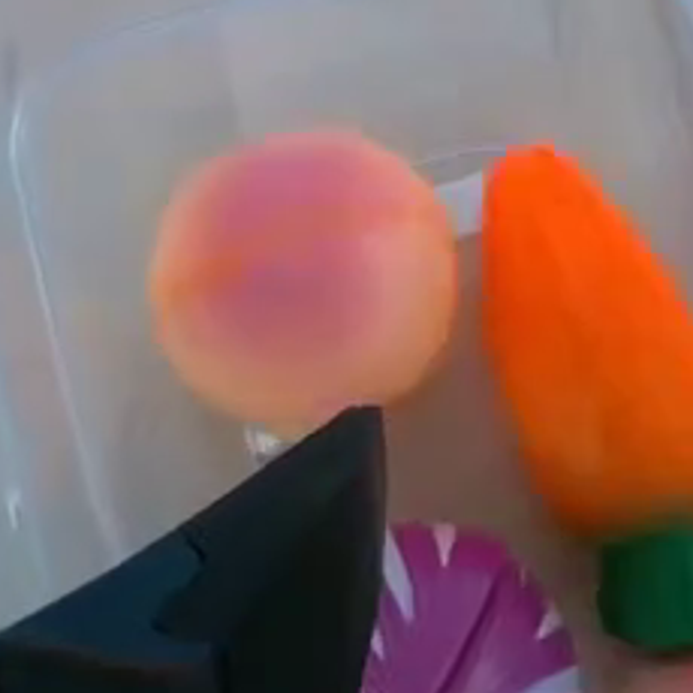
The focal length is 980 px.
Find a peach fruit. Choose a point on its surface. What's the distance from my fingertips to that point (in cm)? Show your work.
Where the fingertips would meet: pixel (558, 446), depth ≈ 11.0 cm
Peach fruit: pixel (302, 281), depth ≈ 15.4 cm
Ahead = object depth - fingertip depth = 15.4 - 11.0 = 4.4 cm
Right of the fingertips ≈ -3.6 cm
Down from the fingertips ≈ -1.8 cm
Distance = √(ahead² + right² + down²) = √(4.4² + (-3.6)² + (-1.8)²) = 6.0 cm
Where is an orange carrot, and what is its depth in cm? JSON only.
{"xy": [598, 369], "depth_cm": 16.2}
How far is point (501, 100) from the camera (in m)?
0.213
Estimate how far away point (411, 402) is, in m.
0.195
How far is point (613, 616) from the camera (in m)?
0.176
